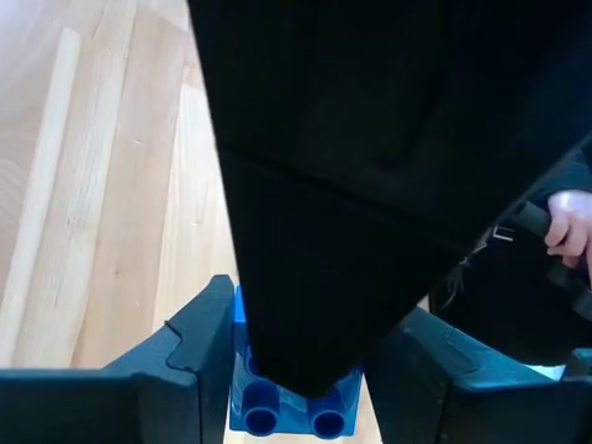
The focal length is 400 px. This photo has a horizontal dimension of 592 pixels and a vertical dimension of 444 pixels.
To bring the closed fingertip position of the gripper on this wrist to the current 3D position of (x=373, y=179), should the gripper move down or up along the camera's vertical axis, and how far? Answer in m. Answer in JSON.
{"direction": "up", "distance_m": 0.025}

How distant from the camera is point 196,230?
12.67 inches

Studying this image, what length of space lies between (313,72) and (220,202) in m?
0.32

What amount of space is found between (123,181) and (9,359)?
0.13m

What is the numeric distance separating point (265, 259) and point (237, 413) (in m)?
0.06

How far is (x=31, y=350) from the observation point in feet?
0.71

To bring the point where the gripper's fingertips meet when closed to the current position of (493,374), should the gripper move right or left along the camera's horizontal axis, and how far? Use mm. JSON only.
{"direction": "right", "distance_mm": 29}

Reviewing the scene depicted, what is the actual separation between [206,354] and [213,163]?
0.30 meters

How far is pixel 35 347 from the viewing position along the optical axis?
8.55 inches

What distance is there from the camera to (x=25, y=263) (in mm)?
220

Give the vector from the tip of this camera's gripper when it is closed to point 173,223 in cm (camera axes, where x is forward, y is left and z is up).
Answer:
(19.5, 9.7, 1.9)

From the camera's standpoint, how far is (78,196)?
0.25 meters

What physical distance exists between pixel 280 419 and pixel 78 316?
0.647ft

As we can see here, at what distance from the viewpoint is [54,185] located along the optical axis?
24.1 centimetres

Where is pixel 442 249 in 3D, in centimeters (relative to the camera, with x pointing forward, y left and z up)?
(4.5, -1.6, -0.3)

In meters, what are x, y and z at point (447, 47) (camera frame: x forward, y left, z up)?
(0.034, -0.013, 0.015)

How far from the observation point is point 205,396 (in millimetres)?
63

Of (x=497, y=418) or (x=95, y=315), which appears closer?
(x=497, y=418)

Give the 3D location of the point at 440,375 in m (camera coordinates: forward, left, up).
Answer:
(0.064, -0.022, -0.024)

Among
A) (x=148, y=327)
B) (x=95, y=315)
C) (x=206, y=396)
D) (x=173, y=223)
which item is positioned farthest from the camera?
(x=173, y=223)

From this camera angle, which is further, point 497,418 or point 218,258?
point 218,258

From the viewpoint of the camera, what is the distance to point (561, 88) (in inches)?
1.35

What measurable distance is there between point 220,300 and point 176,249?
230mm

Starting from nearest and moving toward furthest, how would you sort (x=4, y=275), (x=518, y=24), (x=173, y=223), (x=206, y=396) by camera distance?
(x=518, y=24), (x=206, y=396), (x=4, y=275), (x=173, y=223)

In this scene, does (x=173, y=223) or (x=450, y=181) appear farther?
(x=173, y=223)

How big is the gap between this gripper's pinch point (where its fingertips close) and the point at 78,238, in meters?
0.20

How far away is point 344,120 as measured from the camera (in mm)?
40
